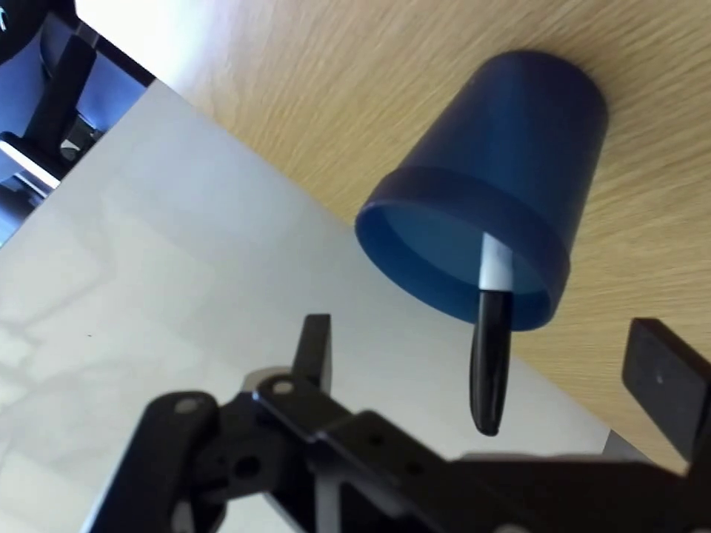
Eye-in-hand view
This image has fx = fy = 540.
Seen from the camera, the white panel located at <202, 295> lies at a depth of 539 mm.
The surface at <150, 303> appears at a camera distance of 524 mm.
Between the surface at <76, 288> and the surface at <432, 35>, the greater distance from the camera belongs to the surface at <76, 288>.
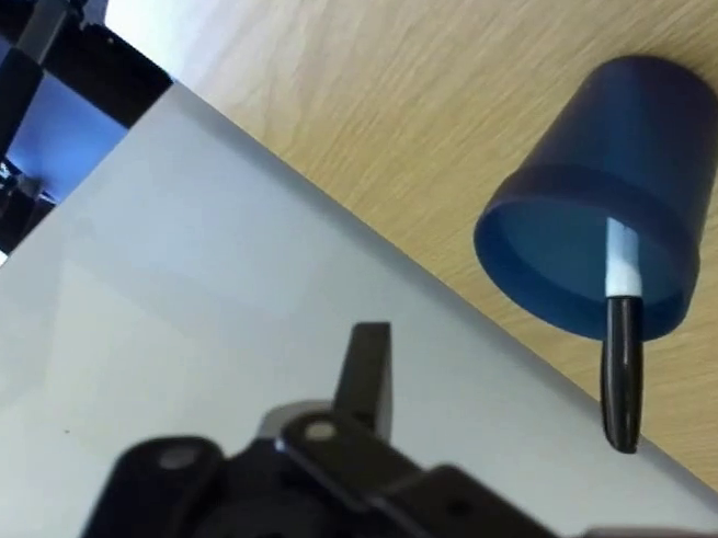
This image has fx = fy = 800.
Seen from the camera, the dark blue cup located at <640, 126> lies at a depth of 252 mm.
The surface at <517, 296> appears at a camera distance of 293 mm.
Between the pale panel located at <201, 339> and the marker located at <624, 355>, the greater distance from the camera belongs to the pale panel.
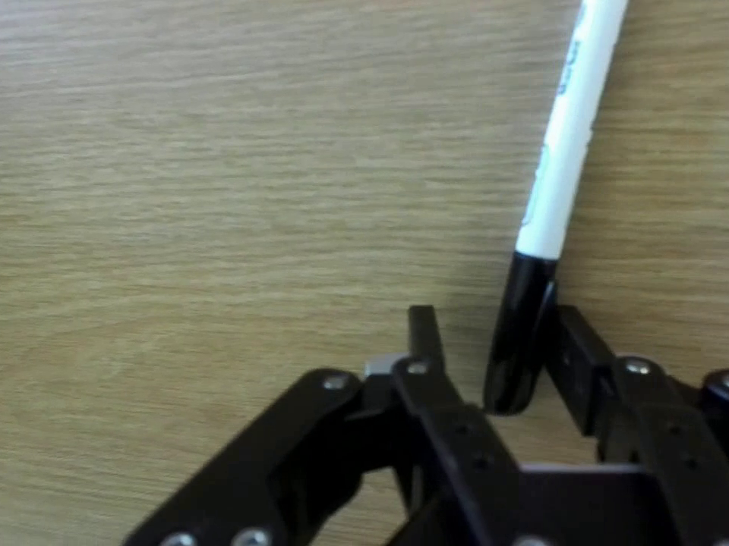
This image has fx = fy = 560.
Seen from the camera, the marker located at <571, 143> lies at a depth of 147 mm.
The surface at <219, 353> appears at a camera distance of 209 mm.
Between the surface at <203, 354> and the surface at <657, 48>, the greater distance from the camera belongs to the surface at <203, 354>.
